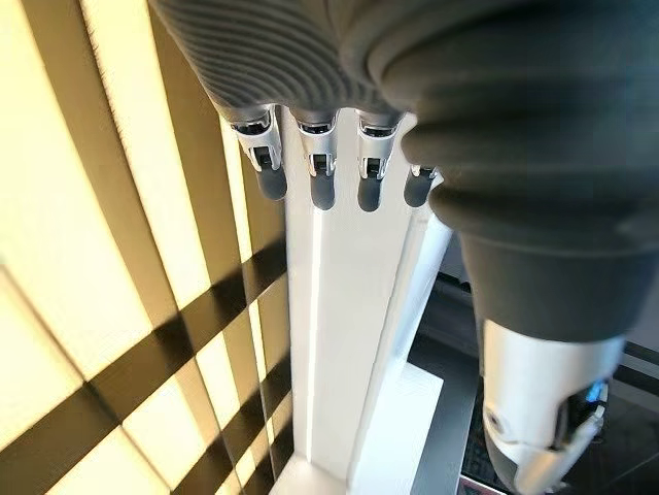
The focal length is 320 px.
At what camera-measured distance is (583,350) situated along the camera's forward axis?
7.5cm

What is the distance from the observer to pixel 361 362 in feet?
3.467

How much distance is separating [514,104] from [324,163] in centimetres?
12.7

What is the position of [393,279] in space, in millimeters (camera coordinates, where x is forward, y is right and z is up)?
(808, 144, -35)

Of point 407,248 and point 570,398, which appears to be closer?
point 570,398

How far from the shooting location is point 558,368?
3.12 inches

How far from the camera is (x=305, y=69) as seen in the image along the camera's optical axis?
0.085 metres

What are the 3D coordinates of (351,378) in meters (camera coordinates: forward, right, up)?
(1.140, 0.053, -0.399)

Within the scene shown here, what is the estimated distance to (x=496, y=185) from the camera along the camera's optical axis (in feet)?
0.210

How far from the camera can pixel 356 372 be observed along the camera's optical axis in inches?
43.47

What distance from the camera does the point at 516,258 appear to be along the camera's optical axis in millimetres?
70

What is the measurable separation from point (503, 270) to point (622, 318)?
0.086 feet

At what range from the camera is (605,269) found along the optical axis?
0.064 metres

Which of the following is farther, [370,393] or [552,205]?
[370,393]

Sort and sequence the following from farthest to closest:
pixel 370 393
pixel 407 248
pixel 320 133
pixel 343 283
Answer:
pixel 370 393 → pixel 343 283 → pixel 407 248 → pixel 320 133

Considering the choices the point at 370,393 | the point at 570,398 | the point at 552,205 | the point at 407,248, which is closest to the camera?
the point at 552,205

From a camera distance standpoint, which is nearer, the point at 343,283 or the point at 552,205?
the point at 552,205

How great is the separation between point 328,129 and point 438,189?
0.089 meters

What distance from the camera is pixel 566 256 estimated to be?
0.210 ft

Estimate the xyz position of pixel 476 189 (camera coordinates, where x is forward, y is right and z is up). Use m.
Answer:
(0.068, 0.029, 0.016)

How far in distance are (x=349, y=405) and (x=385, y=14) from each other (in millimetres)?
1319

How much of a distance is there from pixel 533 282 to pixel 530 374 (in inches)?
1.13

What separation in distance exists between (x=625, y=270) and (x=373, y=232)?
28.04 inches
